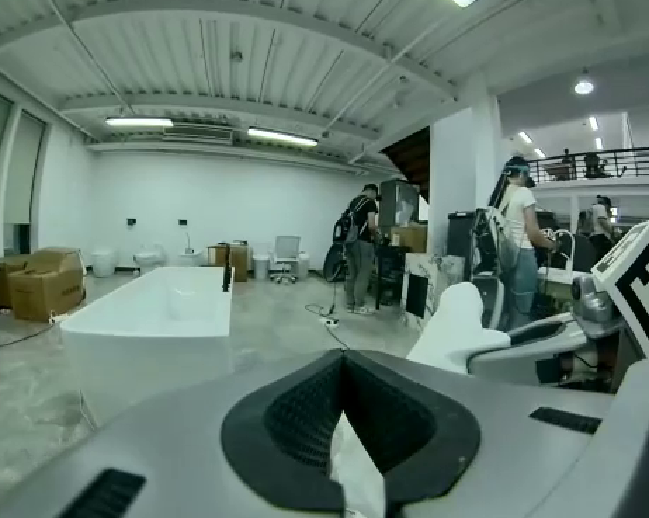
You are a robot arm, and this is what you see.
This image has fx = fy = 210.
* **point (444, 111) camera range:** 2.23 m
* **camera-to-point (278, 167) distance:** 4.51 m
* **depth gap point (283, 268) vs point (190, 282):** 2.48 m
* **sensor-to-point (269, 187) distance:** 4.50 m
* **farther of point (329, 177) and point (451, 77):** Point (329, 177)
